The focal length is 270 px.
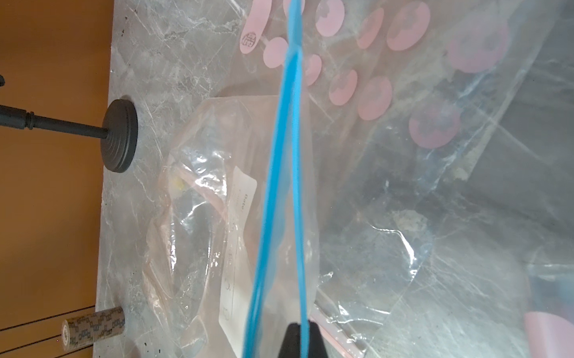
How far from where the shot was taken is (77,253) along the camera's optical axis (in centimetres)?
52.6

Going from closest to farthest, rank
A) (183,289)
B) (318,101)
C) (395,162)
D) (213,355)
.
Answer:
(395,162)
(318,101)
(213,355)
(183,289)

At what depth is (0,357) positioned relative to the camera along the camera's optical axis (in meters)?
0.462

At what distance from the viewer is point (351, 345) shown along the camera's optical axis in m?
0.188

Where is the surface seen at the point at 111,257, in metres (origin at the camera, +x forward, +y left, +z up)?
(0.479, 0.300, -0.127)

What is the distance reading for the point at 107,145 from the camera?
466 millimetres

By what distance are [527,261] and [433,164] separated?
66mm

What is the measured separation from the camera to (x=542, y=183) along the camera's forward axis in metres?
0.128

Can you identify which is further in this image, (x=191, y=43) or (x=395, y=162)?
(x=191, y=43)

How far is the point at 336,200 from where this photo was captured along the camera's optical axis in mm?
202

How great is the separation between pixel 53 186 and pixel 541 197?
0.652m

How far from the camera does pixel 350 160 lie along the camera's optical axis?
0.197 meters

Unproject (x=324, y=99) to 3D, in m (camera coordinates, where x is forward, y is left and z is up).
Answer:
(0.214, -0.030, 0.059)

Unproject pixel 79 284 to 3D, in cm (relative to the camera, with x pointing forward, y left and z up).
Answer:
(53.3, 39.3, -18.8)

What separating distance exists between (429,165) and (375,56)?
82mm

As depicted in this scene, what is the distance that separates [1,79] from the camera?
1.075 feet

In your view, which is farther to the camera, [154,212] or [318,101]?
[154,212]

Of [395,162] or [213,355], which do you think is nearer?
[395,162]

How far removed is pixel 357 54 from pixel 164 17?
1.082 ft

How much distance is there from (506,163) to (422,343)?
11.0 centimetres

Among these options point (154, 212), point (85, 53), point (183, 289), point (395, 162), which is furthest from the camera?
point (85, 53)

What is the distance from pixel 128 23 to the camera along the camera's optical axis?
0.487 meters

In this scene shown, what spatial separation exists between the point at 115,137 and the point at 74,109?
0.151 meters
